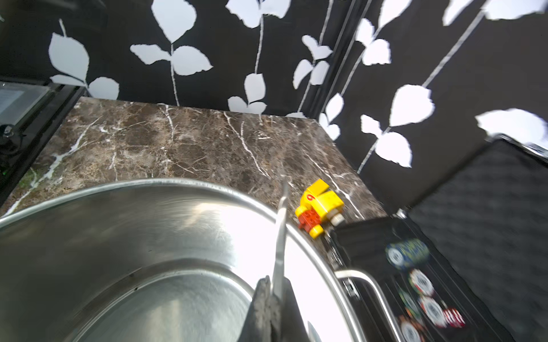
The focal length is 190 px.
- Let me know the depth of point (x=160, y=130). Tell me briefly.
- Approximately 471 millimeters.
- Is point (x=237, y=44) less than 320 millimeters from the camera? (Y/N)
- N
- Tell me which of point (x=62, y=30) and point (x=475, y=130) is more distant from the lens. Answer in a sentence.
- That would be point (x=62, y=30).
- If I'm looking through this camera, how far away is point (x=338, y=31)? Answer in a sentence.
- The depth is 609 millimeters.
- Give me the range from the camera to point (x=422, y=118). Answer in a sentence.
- The camera is 434 millimeters from point (x=422, y=118).
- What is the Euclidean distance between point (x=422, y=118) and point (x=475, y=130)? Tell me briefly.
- Approximately 97 millimeters.
